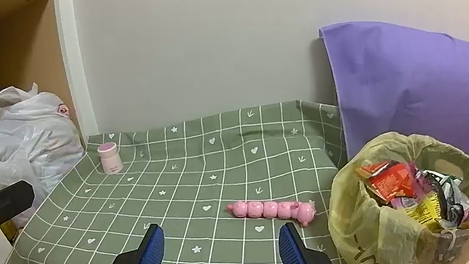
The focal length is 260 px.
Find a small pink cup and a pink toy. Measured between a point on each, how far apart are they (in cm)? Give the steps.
Small pink cup: pixel (110, 157), depth: about 59.7 cm
Pink toy: pixel (273, 209), depth: about 42.6 cm
Gap across the image: about 36.9 cm
Depth gap = 59.7 - 42.6 = 17.1 cm
Straight-line distance = sqrt(gap across the image^2 + depth gap^2) = sqrt(36.9^2 + 17.1^2) = 40.7 cm
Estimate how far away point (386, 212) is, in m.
0.248
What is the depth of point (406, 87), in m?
0.398
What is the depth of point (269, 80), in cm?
57.0
